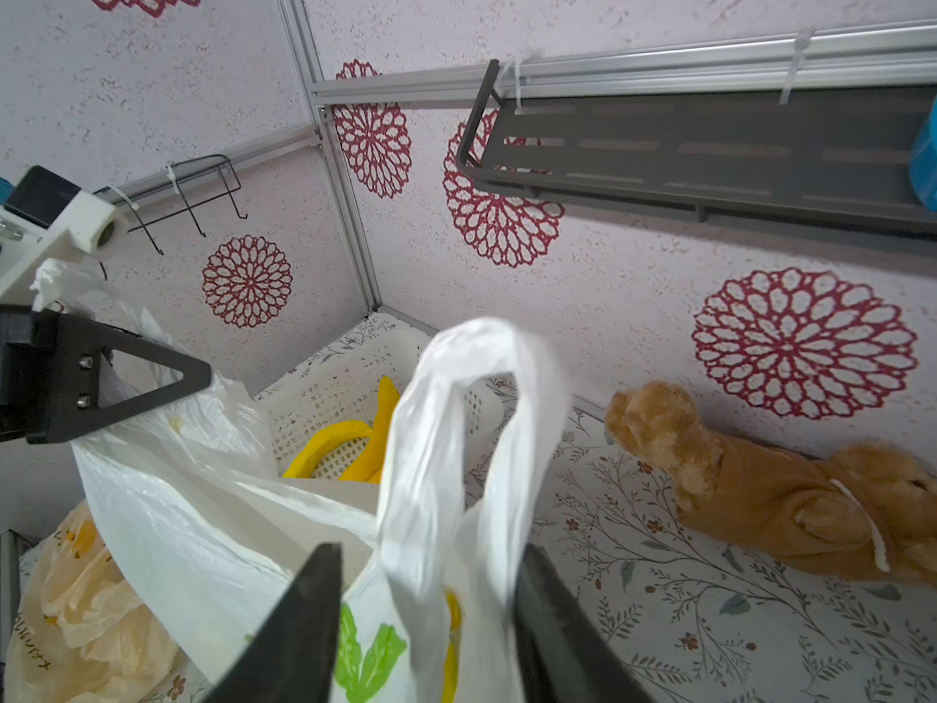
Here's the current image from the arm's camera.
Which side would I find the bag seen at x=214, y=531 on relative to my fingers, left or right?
left

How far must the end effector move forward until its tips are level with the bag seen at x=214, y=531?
8.6 centimeters

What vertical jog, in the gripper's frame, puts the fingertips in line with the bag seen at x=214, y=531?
9.3 centimeters down

